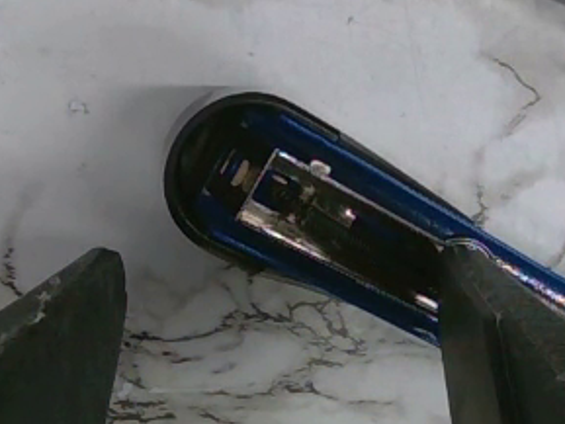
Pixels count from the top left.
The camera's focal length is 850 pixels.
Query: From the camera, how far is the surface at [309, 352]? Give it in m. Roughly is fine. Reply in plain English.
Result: Seen from the camera, the surface at [309, 352] lies at a depth of 0.18 m.
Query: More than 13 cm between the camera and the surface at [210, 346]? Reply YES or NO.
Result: YES.
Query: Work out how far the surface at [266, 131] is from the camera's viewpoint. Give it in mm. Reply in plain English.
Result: The camera is separated from the surface at [266, 131] by 145 mm.
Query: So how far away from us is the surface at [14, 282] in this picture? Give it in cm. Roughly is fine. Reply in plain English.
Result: The estimated depth of the surface at [14, 282] from the camera is 16 cm.
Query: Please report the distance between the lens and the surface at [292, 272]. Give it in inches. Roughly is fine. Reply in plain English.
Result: Looking through the camera, the surface at [292, 272] is about 6 in away.
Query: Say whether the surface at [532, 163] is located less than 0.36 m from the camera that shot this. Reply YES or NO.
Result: YES.
